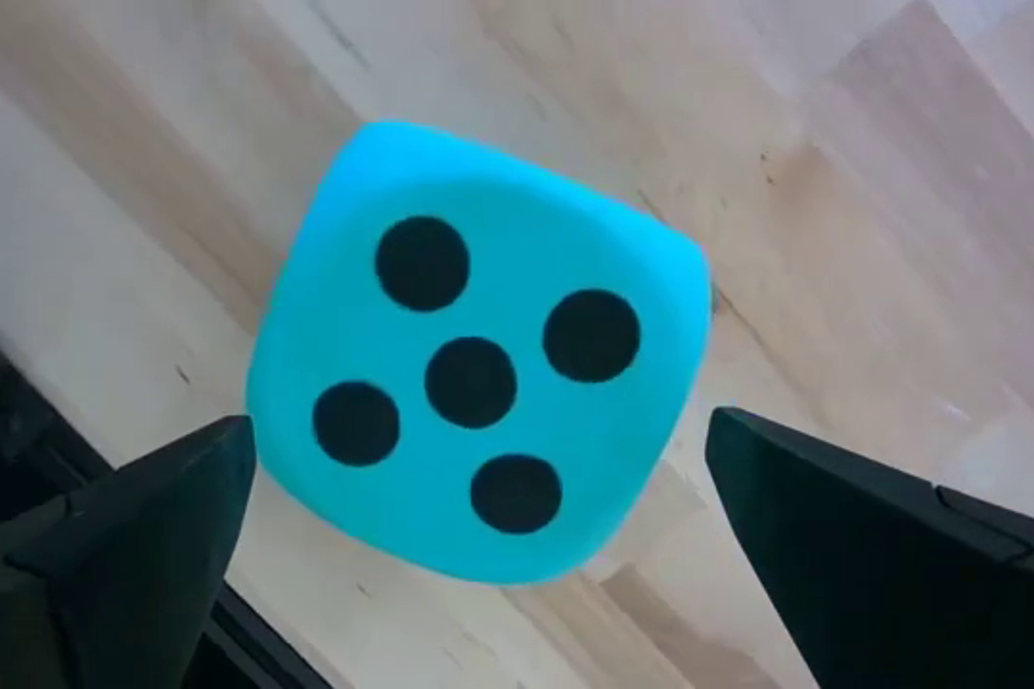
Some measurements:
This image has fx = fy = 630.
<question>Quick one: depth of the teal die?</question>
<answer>I'd say 4.7 in.</answer>
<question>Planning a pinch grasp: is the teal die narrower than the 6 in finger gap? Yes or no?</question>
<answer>Yes</answer>
